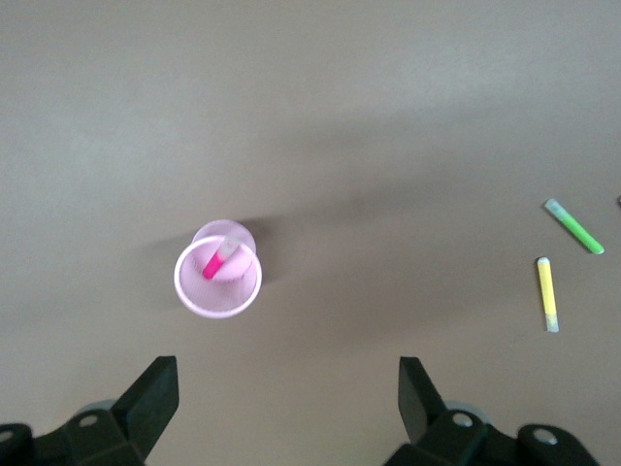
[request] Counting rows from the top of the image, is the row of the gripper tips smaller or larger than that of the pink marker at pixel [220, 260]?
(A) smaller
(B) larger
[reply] B
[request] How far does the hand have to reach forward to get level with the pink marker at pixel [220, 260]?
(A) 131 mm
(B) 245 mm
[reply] B
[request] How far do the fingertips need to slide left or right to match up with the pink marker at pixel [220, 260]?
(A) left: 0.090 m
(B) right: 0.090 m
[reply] A
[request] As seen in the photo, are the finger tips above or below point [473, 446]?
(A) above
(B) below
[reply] A
